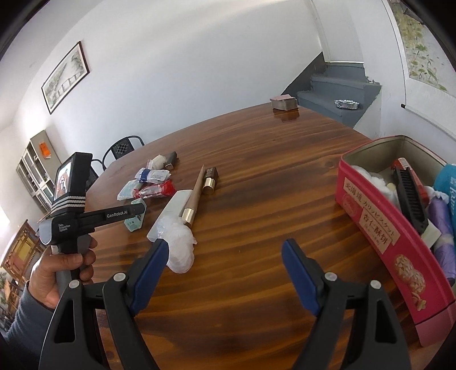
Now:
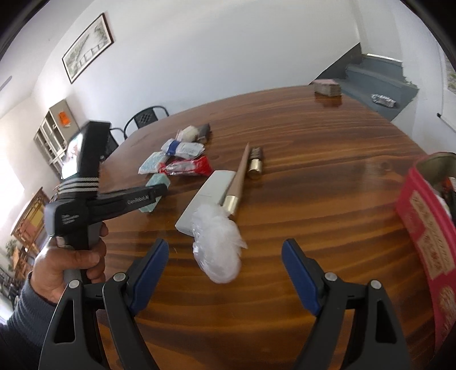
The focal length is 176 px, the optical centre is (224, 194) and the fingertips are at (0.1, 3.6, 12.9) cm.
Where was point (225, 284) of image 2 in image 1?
[186, 275]
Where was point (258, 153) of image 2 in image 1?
[211, 173]
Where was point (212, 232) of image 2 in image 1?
[170, 234]
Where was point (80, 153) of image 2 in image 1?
[69, 177]
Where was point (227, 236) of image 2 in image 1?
[181, 236]
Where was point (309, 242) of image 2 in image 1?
[252, 236]
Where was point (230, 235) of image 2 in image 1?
[184, 236]
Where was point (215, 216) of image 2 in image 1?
[173, 223]
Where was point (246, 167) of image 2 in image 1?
[201, 185]
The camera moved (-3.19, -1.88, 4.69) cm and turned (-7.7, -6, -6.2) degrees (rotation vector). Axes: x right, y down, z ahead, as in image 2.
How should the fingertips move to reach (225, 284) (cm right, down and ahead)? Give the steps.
Same point in image 1: (186, 275)
Lens distortion: small
With the camera's turn undone = (186, 275) rotated by (7.7, 6, 6.2) degrees = (200, 243)
Parallax in y = 243 - 284 = -41 px
Pixels from centre = 243 - 194 = 49 px
Depth = (focal length * move down - pixels from centre * move ahead) / parallax = (176 * (-1.88) - 49 * 4.69) / (-41) = (-330.88 - 229.81) / (-41) = -560.69 / (-41) = 13.7 cm
Right of the camera ~ 0.1 cm
Down from the camera ~ 7.7 cm
From the fingertips = (right, down, depth) - fingertips = (0.1, 7.7, 13.7) - (0.1, 3.6, 12.9) = (0.0, 4.1, 0.8) cm
Would closing now pinch that exact spot? no
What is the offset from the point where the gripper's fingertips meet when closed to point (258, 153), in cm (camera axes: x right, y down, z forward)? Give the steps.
Same point in image 1: (211, 173)
Lens distortion: small
With the camera's turn undone = (211, 173) rotated by (7.7, 6, 6.2) degrees = (233, 148)
Parallax in x = 233 - 258 = -25 px
Pixels from centre = 233 - 224 = 9 px
Depth = (focal length * move right - pixels from centre * move ahead) / parallax = (176 * (-3.19) - 9 * 4.69) / (-25) = (-561.44 - 42.21) / (-25) = -603.65 / (-25) = 24.1 cm
Right of the camera ~ 4.8 cm
Down from the camera ~ -5.8 cm
From the fingertips = (right, down, depth) - fingertips = (4.8, -5.8, 24.1) - (0.1, 3.6, 12.9) = (4.7, -9.4, 11.2) cm
Would closing now pinch that exact spot? no
